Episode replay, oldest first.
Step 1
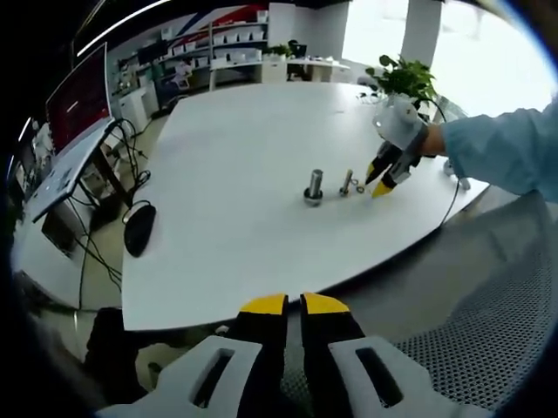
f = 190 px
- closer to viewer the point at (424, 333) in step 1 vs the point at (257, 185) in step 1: The point at (424, 333) in step 1
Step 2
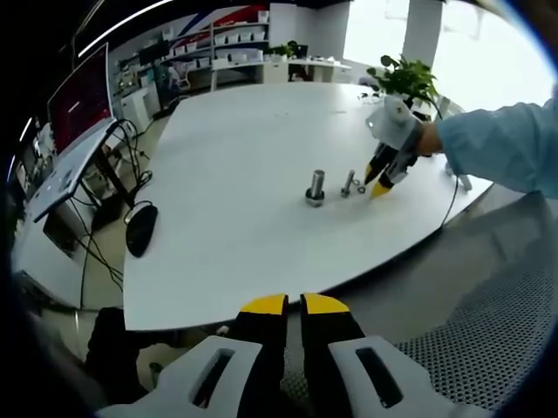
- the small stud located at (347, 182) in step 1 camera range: 34.8 centimetres
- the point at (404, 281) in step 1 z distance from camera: 25.4 centimetres
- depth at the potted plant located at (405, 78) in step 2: 61.9 centimetres
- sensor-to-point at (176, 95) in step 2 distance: 310.6 centimetres
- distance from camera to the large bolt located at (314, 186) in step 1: 31.7 centimetres
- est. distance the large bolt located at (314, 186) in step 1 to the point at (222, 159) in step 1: 25.3 centimetres
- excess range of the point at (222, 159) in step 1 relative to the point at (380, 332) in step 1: 22.3 centimetres
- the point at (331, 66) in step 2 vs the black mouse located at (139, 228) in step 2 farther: The point at (331, 66) in step 2
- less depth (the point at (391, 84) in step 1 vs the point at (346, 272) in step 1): The point at (346, 272) in step 1
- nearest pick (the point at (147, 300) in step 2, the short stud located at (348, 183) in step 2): The point at (147, 300) in step 2
